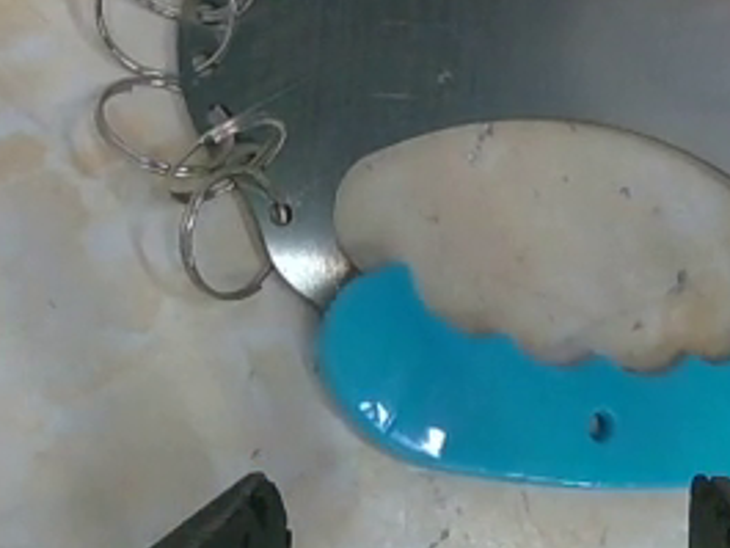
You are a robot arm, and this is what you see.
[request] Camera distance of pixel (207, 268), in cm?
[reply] approx. 18.9 cm
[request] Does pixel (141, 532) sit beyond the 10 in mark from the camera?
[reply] no
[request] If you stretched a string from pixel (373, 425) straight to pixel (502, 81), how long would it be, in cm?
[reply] approx. 7.3 cm
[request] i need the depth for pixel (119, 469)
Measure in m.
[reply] approx. 0.180 m
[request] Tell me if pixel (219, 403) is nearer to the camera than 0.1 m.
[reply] no
